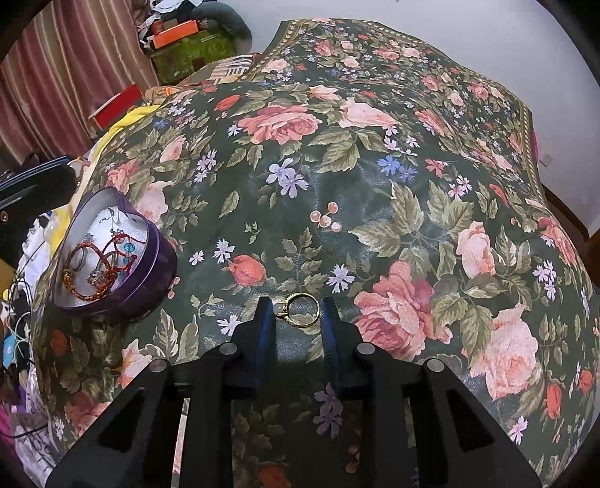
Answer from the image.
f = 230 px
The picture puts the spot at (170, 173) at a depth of 6.9in.
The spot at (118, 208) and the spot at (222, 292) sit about 4.1in from each other.
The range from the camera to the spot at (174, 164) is 7.0in.
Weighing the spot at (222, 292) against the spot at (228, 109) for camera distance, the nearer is the spot at (222, 292).
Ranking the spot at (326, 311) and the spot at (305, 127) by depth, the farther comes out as the spot at (305, 127).
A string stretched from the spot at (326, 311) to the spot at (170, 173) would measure 6.7in.
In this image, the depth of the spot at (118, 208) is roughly 5.4in.
